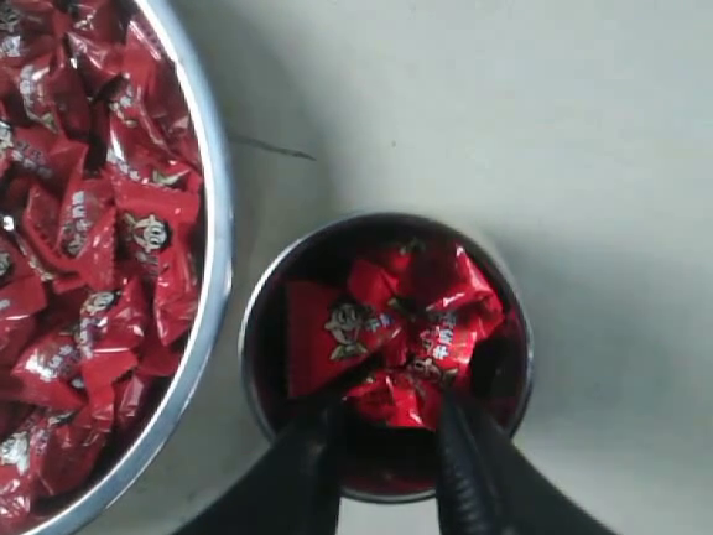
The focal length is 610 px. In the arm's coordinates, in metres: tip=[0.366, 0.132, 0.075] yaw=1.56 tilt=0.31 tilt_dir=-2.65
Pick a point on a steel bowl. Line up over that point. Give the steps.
Steel bowl: at (108, 488)
Going straight down, the gripper lands at: (411, 381)
Error right in the image ~ -0.093 m
Error up in the image ~ -0.041 m
Image right, in the arm's axes = (cos(yaw), sin(yaw)) = (cos(1.56), sin(1.56)) = (0.011, 1.000)
Image up, in the arm's axes = (-sin(yaw), cos(yaw)) = (-1.000, 0.011)
Move = error right * image right + error up * image up = -0.093 * (0.011, 1.000) + (-0.041) * (-1.000, 0.011) = (0.040, -0.093) m
Target = tip + move = (0.366, 0.132) + (0.040, -0.093) = (0.406, 0.039) m
Length of the move = sqrt(0.040**2 + (-0.093)**2) = 0.101 m
Lined up to begin with (within 0.02 m)? 0.101 >= 0.02, so no
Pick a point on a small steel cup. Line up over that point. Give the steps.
Small steel cup: at (389, 465)
Going straight down, the gripper lands at: (411, 381)
Error right in the image ~ -0.004 m
Error up in the image ~ -0.017 m
Image right, in the arm's axes = (cos(yaw), sin(yaw)) = (cos(1.56), sin(1.56)) = (0.011, 1.000)
Image up, in the arm's axes = (-sin(yaw), cos(yaw)) = (-1.000, 0.011)
Move = error right * image right + error up * image up = -0.004 * (0.011, 1.000) + (-0.017) * (-1.000, 0.011) = (0.017, -0.004) m
Target = tip + move = (0.366, 0.132) + (0.017, -0.004) = (0.383, 0.128) m
Length of the move = sqrt(0.017**2 + (-0.004)**2) = 0.017 m
Lined up to begin with (within 0.02 m)? 0.017 < 0.02, so yes
